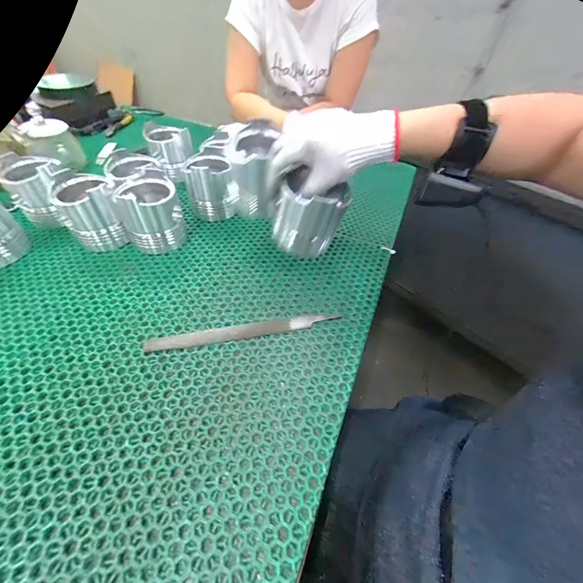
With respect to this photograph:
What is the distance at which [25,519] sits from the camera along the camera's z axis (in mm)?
224

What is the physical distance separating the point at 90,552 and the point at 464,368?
3.984ft

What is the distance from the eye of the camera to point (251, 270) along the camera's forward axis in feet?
1.390

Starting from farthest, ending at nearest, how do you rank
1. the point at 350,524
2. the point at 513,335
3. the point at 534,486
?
the point at 513,335 > the point at 350,524 > the point at 534,486

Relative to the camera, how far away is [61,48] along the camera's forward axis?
1792 millimetres

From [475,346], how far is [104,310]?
1171mm

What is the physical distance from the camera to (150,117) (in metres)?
0.808

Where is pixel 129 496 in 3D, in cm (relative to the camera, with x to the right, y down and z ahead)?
(-13.7, 17.3, 23.6)

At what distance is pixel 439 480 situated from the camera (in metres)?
0.281

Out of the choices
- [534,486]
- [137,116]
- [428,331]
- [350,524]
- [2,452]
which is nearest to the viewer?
[534,486]

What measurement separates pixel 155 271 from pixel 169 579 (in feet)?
1.100

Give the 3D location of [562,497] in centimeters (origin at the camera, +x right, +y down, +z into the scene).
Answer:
(15.3, 11.6, 15.8)

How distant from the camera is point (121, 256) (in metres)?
0.427

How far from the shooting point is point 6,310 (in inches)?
13.93

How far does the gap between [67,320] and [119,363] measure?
103mm

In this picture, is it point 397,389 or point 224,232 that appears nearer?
point 224,232

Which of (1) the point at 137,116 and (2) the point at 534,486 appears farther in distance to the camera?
(1) the point at 137,116

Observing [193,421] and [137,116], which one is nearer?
[193,421]

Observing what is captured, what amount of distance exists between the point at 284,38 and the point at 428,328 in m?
1.039

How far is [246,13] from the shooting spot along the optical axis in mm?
675

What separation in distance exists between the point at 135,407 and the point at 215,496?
0.387ft

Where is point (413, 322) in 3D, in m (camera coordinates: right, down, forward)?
(0.485, 0.124, 1.115)

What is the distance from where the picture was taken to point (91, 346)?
0.327 m
